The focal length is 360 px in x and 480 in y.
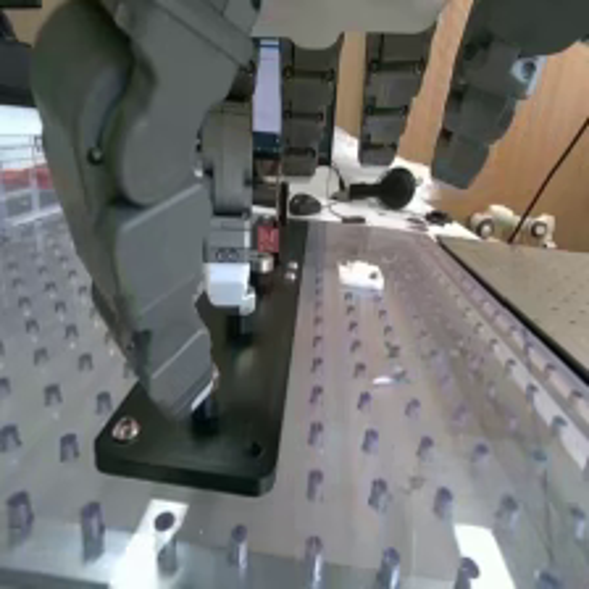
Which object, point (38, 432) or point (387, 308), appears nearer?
point (38, 432)

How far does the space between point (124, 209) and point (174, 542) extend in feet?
0.288

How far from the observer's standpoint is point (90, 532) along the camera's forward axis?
0.115m

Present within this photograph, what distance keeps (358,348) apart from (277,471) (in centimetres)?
10.4

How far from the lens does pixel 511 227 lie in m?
2.527

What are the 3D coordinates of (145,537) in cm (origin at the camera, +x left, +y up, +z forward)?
(4.9, -6.0, 11.5)

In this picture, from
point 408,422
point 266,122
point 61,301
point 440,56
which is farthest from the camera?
point 440,56

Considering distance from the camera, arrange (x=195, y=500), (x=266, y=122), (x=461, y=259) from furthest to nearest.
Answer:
(x=266, y=122)
(x=461, y=259)
(x=195, y=500)

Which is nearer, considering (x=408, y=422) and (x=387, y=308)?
(x=408, y=422)

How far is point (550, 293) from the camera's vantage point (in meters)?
0.364

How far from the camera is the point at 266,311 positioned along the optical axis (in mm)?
245

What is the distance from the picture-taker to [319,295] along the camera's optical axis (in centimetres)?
29.7

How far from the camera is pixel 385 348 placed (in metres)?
0.234

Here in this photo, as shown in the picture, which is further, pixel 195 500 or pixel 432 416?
pixel 432 416

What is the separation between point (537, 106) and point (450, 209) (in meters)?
0.820

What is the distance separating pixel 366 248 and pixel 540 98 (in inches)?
113.73

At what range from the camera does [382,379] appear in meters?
0.202

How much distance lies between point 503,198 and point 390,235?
8.710 ft

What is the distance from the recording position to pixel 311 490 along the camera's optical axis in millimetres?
136

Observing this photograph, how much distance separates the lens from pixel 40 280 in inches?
10.68

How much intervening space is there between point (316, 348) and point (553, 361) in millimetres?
159

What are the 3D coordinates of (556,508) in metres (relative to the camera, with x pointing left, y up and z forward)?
(-0.100, -0.063, 0.139)

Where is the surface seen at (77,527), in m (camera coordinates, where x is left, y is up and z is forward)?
(0.072, -0.057, 0.116)
